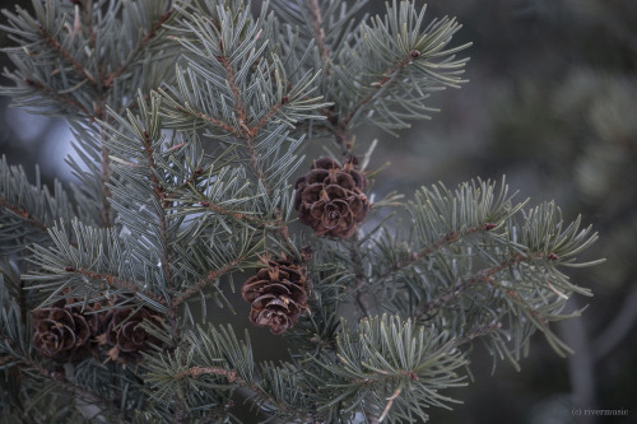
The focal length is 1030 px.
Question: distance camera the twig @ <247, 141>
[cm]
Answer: roughly 48 cm

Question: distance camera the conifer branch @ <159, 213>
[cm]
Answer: roughly 47 cm

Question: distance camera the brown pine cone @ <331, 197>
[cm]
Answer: roughly 50 cm

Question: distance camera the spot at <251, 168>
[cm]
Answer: roughly 49 cm

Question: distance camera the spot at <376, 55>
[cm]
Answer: roughly 52 cm

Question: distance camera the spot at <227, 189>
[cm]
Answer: roughly 46 cm

